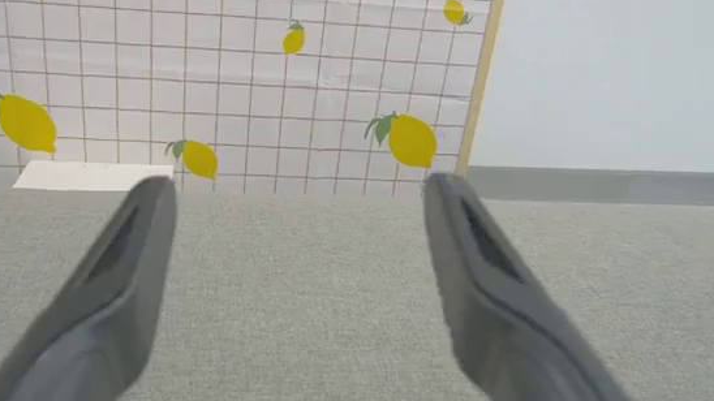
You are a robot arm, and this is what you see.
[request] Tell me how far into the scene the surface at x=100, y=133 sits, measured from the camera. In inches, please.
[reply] About 35.0 inches
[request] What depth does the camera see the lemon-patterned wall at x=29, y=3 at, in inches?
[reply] About 30.6 inches
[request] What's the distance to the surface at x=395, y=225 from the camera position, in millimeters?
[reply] About 449 millimeters
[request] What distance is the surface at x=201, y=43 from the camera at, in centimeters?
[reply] About 85.6 centimeters
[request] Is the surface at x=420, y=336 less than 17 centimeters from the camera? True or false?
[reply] False
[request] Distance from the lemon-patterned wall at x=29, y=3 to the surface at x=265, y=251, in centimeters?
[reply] About 61.7 centimeters
